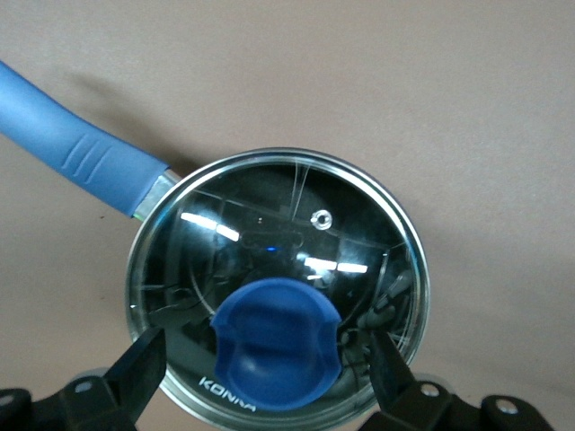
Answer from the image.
How far is the surface at column 367, row 25 from me, looking through this camera? Measure in cm. Tell me briefly. Its depth is about 25.6 centimetres.
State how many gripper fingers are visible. Two
Are the camera and the blue knob at column 275, row 340 separated by more than 8 centimetres? yes
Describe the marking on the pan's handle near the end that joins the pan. A few short parallel grooves
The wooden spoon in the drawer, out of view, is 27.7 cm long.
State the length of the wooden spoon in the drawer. The wooden spoon is 27.7 cm long.
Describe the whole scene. A pan with a clear glass lid and a long blue handle sits on a plain beige surface, seen from above. The lid has a blue knob and a metal rim, and its glass reflects bright lights. Two black gripper fingers reach in from the bottom of the view.
quick check: the surface at column 390, row 340 or the surface at column 105, row 318 closer to cam? Tell me briefly. The surface at column 390, row 340 is nearer.
